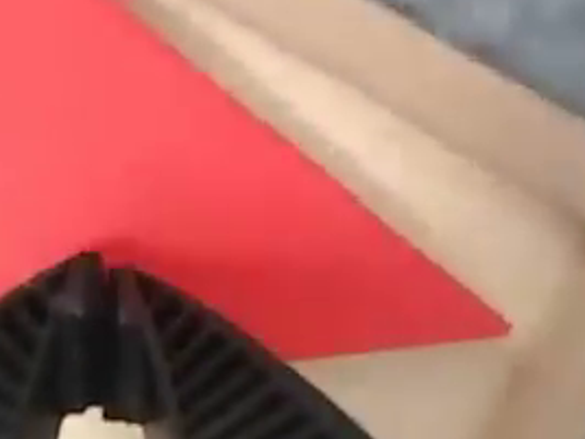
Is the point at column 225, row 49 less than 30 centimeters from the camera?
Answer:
Yes.
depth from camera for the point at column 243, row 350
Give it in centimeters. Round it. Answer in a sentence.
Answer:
The camera sees the point at column 243, row 350 at a depth of 11 centimeters.
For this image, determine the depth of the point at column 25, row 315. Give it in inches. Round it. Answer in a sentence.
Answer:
The camera sees the point at column 25, row 315 at a depth of 4 inches.
